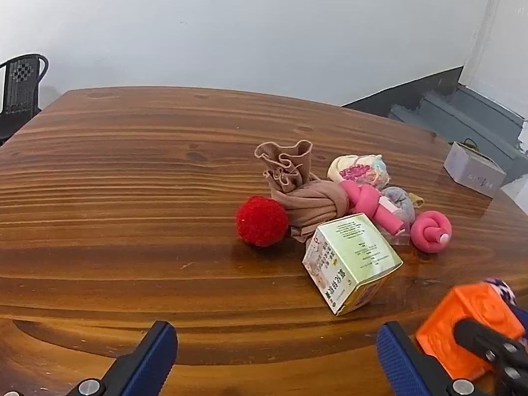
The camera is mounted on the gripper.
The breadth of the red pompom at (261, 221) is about 0.042 meters.
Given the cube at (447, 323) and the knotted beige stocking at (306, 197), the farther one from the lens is the knotted beige stocking.
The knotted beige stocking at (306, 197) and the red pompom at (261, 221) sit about 0.044 meters from each other.
